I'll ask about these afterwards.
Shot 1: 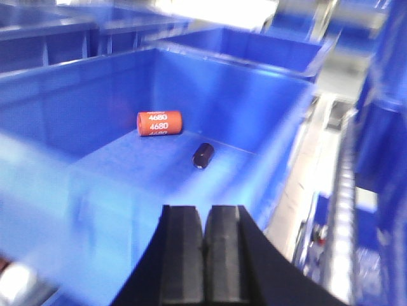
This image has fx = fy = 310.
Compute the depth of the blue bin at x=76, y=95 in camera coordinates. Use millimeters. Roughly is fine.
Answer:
About 454 millimeters.
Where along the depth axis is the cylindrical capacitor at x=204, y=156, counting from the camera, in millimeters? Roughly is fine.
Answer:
About 532 millimeters.
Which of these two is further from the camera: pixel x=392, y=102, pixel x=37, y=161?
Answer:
Pixel x=392, y=102.
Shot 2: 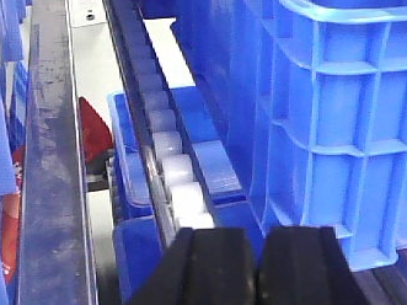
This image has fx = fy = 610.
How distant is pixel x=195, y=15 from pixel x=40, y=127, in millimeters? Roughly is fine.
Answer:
About 179 millimeters.
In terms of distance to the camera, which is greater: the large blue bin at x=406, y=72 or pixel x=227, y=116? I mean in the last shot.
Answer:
Pixel x=227, y=116.
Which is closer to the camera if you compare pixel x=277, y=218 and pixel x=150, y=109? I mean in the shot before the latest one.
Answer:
Pixel x=277, y=218.
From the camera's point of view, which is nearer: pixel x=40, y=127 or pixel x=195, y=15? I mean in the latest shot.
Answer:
Pixel x=40, y=127.
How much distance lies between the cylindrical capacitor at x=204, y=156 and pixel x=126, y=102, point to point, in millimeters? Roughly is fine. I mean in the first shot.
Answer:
About 168 millimeters.
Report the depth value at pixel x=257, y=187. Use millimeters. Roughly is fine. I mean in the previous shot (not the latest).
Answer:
About 207 millimeters.
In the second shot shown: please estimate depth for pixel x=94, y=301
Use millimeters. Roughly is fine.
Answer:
About 313 millimeters.
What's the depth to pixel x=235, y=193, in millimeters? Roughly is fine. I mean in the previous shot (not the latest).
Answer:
About 197 millimeters.
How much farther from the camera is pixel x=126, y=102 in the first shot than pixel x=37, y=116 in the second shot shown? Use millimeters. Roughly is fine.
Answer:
104 millimeters.
